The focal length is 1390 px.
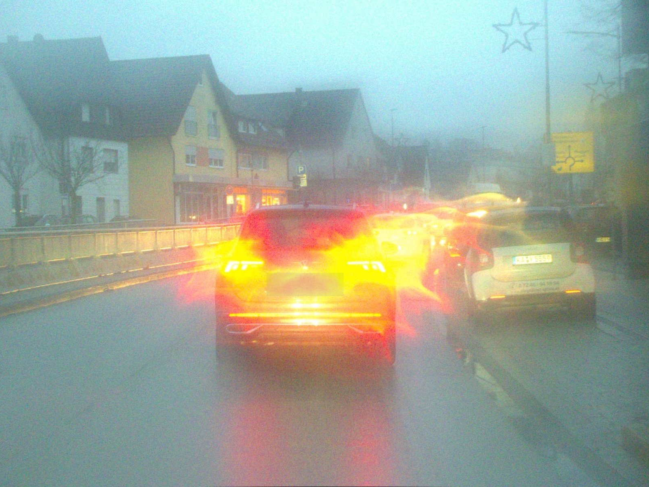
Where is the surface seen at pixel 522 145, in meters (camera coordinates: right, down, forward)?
(7.12, -3.48, 49.89)

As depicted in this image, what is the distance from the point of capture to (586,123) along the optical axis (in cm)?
4934

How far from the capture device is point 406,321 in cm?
1296

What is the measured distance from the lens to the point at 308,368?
12.9 meters

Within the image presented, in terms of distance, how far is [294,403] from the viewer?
11165 mm

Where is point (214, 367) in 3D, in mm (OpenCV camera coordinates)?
(-1029, 1152, 12988)

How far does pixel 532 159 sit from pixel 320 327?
37.8 metres

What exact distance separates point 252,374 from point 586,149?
38.1 metres

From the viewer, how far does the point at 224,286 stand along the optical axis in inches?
511

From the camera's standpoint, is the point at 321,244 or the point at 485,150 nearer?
the point at 321,244

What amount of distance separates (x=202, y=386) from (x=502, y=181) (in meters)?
38.4

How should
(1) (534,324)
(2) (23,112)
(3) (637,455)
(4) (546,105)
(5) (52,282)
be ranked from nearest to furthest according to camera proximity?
(3) (637,455)
(1) (534,324)
(5) (52,282)
(4) (546,105)
(2) (23,112)

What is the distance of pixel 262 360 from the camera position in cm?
1287

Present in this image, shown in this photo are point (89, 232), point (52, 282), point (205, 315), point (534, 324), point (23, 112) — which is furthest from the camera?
point (23, 112)

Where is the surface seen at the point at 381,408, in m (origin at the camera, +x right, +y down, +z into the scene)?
(0.46, 1.30, 11.06)

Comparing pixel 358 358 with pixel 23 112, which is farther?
pixel 23 112

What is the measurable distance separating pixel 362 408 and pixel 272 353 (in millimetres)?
2085

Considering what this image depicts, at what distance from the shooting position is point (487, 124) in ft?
164

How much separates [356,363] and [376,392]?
37cm

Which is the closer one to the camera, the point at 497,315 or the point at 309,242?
the point at 309,242

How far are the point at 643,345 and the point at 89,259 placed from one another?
637 inches

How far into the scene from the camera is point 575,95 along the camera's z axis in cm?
4932

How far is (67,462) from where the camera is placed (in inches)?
333
